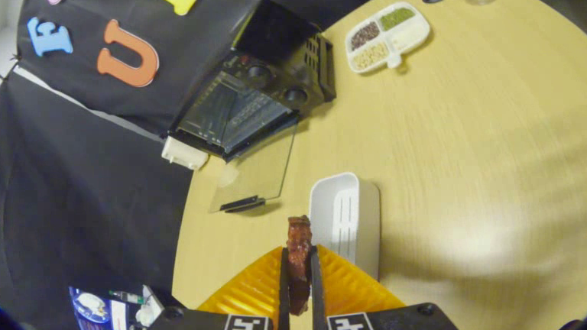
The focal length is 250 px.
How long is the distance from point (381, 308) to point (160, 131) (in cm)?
120.4

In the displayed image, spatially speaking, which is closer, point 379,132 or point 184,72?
point 379,132

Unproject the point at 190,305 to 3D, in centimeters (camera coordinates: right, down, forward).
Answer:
(-28.8, 45.2, 53.0)

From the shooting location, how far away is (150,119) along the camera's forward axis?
0.980 metres

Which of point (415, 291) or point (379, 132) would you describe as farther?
point (379, 132)

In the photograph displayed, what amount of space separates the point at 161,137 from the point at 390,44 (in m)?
1.123

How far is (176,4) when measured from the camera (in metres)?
0.531

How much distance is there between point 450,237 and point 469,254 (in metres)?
0.031

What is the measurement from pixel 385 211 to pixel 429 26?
358mm

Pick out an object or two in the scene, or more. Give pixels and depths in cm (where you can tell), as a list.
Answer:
- oven (256, 94)
- pale wooden table (493, 124): 20.1 cm

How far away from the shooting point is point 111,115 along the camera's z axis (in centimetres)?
97.4

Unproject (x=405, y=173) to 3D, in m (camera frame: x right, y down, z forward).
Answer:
(0.134, 0.014, 0.276)

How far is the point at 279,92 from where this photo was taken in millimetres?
369

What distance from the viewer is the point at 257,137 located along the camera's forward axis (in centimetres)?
51.5

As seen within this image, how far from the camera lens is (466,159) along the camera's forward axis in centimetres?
21.9

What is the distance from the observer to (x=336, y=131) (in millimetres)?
407

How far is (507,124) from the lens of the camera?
7.33 inches

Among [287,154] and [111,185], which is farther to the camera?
[111,185]
